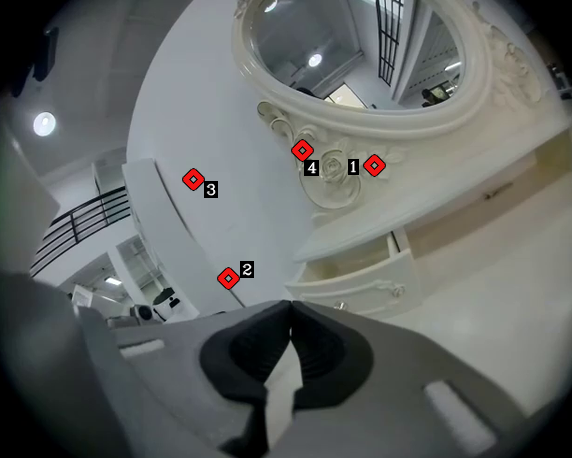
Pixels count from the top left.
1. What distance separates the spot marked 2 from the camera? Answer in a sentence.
The z-distance from the camera to the spot marked 2 is 31.6 inches.
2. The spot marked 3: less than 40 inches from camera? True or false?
True
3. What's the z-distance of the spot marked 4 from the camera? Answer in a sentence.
From the viewpoint of this photo, the spot marked 4 is 11.0 inches away.
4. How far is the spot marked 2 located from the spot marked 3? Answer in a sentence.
The direct distance between the spot marked 2 and the spot marked 3 works out to 22.9 inches.
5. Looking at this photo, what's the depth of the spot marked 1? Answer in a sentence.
The z-distance from the camera to the spot marked 1 is 8.8 inches.
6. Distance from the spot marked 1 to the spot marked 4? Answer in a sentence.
The estimated distance from the spot marked 1 to the spot marked 4 is 5.9 inches.
